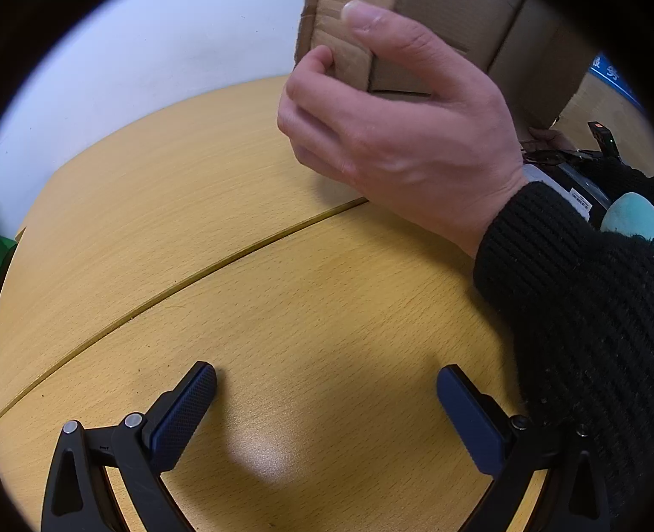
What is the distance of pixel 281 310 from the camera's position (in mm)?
143

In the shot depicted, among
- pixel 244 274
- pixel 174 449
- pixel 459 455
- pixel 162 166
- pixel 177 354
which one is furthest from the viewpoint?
pixel 162 166

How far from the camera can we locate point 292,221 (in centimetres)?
18.7

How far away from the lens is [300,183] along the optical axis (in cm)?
21.7

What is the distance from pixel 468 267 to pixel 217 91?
2.735ft

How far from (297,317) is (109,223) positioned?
228 millimetres

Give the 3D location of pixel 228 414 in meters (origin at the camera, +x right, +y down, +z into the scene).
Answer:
(-0.047, 0.070, 0.104)

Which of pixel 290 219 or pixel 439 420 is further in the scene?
pixel 290 219

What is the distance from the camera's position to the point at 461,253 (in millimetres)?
173

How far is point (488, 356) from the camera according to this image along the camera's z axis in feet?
0.399

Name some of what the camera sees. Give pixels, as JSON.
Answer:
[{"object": "open brown cardboard box", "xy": [473, 39]}]

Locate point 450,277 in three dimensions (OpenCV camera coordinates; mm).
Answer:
(81, 7, 158)

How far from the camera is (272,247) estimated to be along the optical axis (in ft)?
0.569

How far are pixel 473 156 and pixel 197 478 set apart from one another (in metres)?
0.190

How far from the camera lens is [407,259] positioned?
16.8cm

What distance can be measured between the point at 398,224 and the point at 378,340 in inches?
3.72

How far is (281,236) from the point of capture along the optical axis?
0.181 meters

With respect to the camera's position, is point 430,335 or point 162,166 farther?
point 162,166
